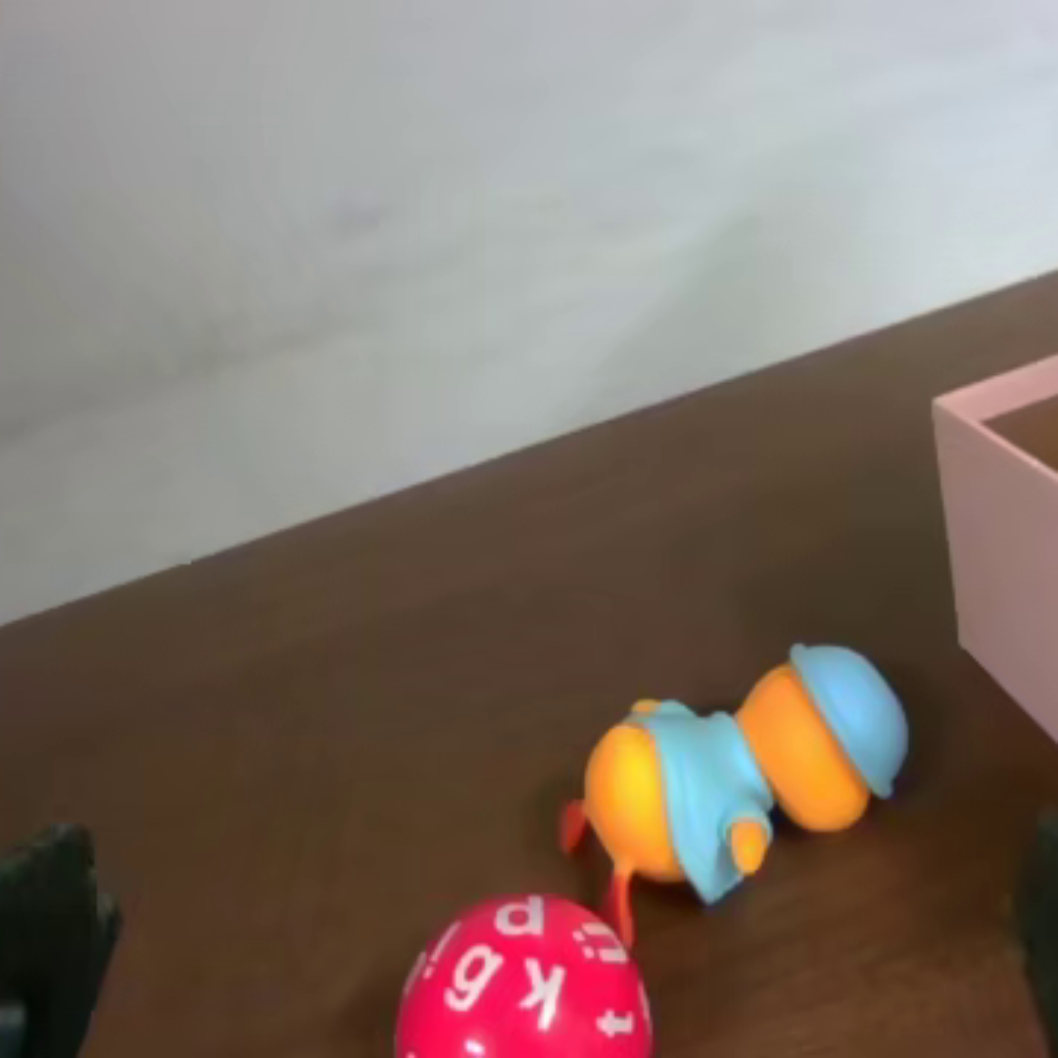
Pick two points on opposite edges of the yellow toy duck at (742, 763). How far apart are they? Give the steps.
Actual size ≈ 10.0 cm
Endpoints: (601, 842), (887, 684)
Size in the image = √((887 - 601)² + (842 - 684)²) = 327 px
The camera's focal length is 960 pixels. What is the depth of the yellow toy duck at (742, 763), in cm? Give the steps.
Distance from the camera = focal length × actual size / size in the image = 960 × 10.0 / 327 = 29.4 cm
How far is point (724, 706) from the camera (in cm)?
36.6
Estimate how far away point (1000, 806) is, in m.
0.291
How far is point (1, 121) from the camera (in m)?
0.513
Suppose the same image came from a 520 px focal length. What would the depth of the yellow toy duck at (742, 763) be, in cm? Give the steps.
Distance from the camera = focal length × actual size / size in the image = 520 × 10.0 / 327 = 15.9 cm
